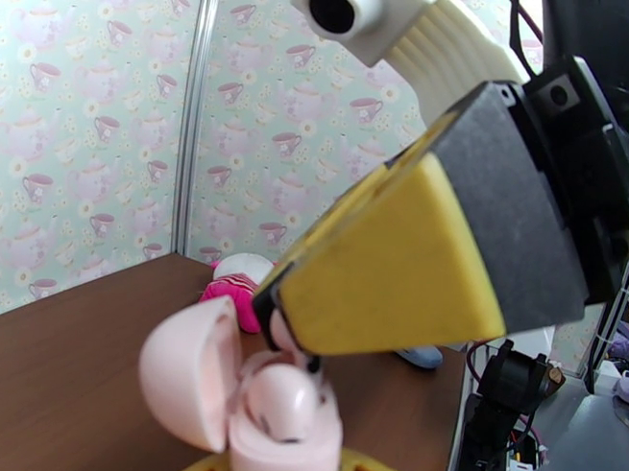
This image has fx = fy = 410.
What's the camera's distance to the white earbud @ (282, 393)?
approx. 6.5 centimetres
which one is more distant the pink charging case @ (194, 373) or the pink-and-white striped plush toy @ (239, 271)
the pink-and-white striped plush toy
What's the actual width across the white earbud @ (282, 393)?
approx. 1.3 centimetres
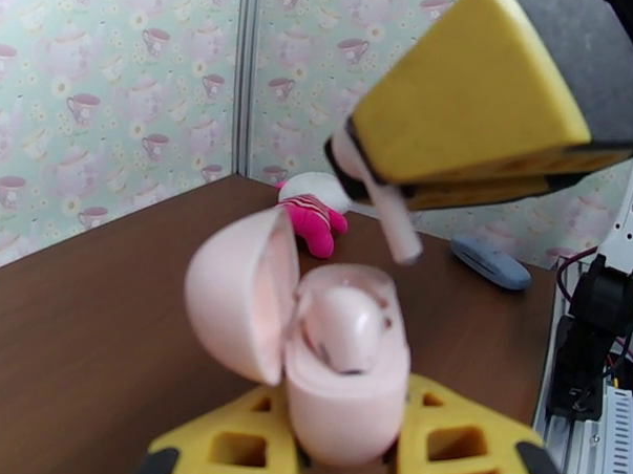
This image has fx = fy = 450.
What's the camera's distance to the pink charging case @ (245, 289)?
approx. 6.4 centimetres
